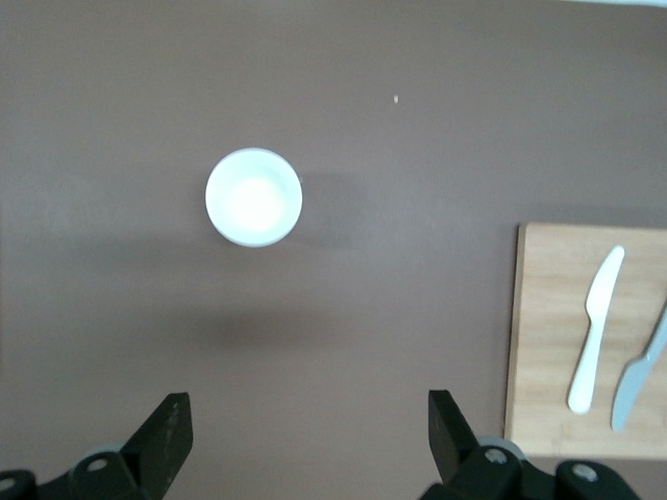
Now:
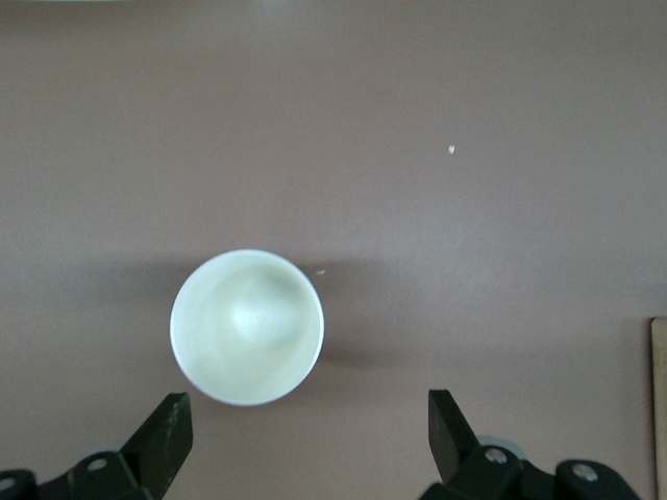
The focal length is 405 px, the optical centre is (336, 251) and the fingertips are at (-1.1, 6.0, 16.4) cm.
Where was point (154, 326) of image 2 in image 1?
[182, 222]
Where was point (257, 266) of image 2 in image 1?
[263, 162]
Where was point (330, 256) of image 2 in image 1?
[309, 170]
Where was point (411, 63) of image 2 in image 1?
[370, 33]
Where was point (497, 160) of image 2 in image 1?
[426, 109]
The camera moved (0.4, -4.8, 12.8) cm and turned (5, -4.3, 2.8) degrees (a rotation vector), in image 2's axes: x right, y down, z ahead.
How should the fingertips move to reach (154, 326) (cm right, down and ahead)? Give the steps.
In image 1: (182, 222)
Lens distortion: small
Without the rotation = (182, 222) rotated by (-5, 4.3, -2.8) degrees = (216, 264)
Disparity in x = 216 − 154 = 62 px
Pixels from centre = 216 − 336 = -120 px
Depth = (focal length × move right − pixels from centre × move ahead) / disparity = (405 × 0.4 − (-120) × 12.8) / 62 = (162 − (-1536)) / 62 = 1698 / 62 = 27.4 cm
Right of the camera = (x − centre x) × depth / focal length = (154 − 336) × 27.4 / 405 = -12.3 cm
Down from the camera = (y − centre y) × depth / focal length = (326 − 251) × 27.4 / 405 = 5.1 cm
Offset = (right, down, depth) − fingertips = (-12.3, 5.1, 27.4) − (-1.1, 6.0, 16.4) = (-11.2, -0.9, 11.0) cm
Between the fingers? no
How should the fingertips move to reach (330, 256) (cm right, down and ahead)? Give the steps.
In image 1: (309, 170)
Lens distortion: small
Without the rotation = (309, 170) rotated by (-5, 4.3, -2.8) degrees = (337, 207)
Disparity in y = 207 − 256 = -49 px
Pixels from centre = 207 − 251 = -44 px
Depth = (focal length × move down − pixels from centre × move ahead) / disparity = (405 × (-4.8) − (-44) × 12.8) / (-49) = (-1944 − (-563.2)) / (-49) = -1380.8 / (-49) = 28.2 cm
Right of the camera = (x − centre x) × depth / focal length = (330 − 336) × 28.2 / 405 = -0.4 cm
Down from the camera = (y − centre y) × depth / focal length = (256 − 251) × 28.2 / 405 = 0.3 cm
Offset = (right, down, depth) − fingertips = (-0.4, 0.3, 28.2) − (-1.1, 6.0, 16.4) = (0.7, -5.7, 11.8) cm
Between the fingers? no
